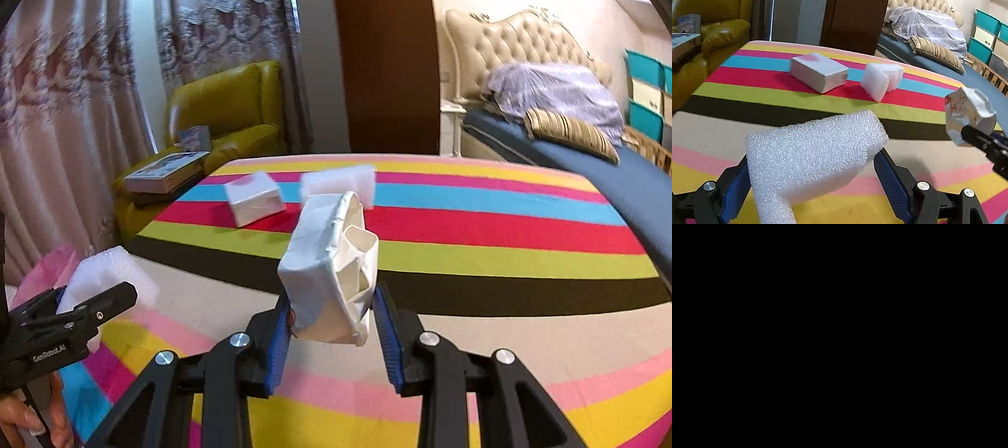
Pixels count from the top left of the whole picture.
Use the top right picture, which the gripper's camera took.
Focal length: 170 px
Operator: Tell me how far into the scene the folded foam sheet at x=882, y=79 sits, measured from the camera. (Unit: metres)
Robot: I'd say 0.276 m.
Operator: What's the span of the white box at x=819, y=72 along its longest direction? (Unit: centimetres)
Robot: I'd guess 10.5 cm.
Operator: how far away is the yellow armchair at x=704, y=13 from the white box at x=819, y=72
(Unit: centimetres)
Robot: roughly 135.8 cm
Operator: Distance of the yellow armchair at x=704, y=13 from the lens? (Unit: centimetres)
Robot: I'd say 101.6 cm.
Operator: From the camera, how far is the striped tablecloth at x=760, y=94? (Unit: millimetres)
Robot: About 268 mm from the camera.
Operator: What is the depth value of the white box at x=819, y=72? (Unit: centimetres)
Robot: 27.8 cm.
